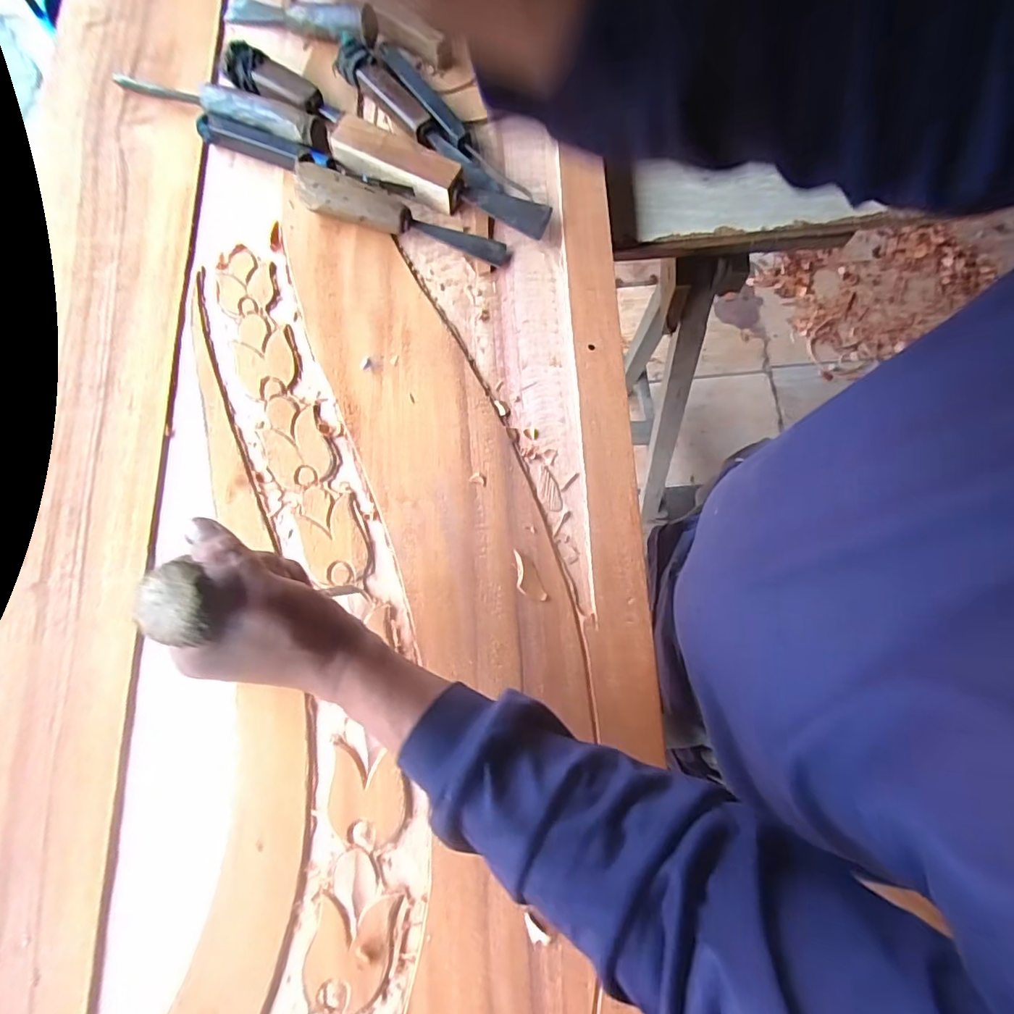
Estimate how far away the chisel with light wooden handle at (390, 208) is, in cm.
49.5
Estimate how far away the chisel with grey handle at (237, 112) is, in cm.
52.6
